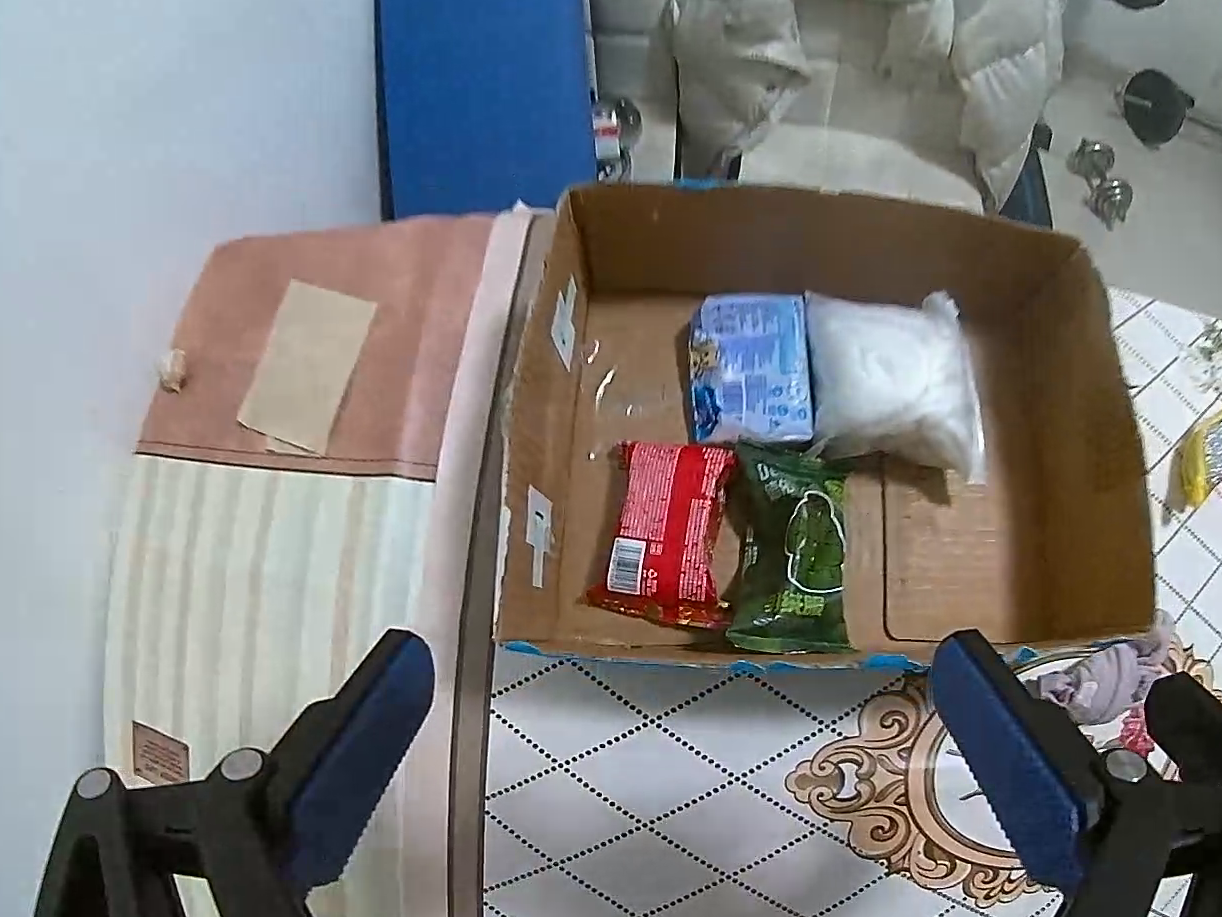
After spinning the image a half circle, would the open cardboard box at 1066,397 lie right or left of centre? Left.
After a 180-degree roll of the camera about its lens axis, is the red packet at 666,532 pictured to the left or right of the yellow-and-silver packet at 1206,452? Right.
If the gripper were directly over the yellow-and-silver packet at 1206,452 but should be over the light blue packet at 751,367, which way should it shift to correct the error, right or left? Left.
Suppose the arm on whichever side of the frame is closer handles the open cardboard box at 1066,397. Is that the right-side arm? Yes.
